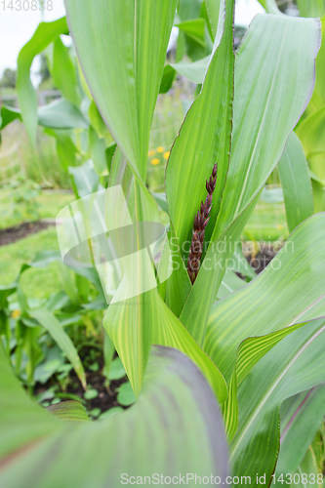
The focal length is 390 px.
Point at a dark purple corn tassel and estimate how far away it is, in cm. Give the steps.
Location: (200, 228)
Edge pixels: (190, 280), (216, 163)
Apparent size = √((216 - 190)² + (280 - 163)²) = 120 px
Actual size ≈ 11.7 cm
Depth = focal length × actual size / apparent size = 390 × 11.7 / 120 = 38.0 cm
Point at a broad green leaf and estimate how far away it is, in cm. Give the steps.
Location: (254, 141)
Edge pixels: (192, 334), (292, 18)
Apparent size = √((292 - 192)² + (334 - 18)²) = 331 px
Actual size ≈ 34.0 cm
Depth = focal length × actual size / apparent size = 390 × 34.0 / 331 = 40.1 cm
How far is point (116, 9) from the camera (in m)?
0.334
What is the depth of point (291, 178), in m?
0.515
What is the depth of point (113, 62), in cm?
33.4
